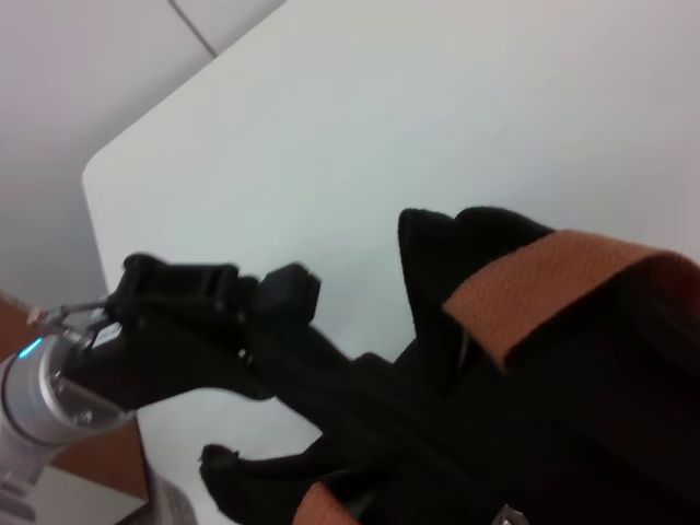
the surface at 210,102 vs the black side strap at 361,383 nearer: The black side strap at 361,383.
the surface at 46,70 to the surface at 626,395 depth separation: 19.1 in.
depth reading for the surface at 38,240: 31.3 in.
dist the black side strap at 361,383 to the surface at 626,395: 3.1 in.
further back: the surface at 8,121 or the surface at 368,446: The surface at 8,121.
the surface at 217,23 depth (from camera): 27.6 in.
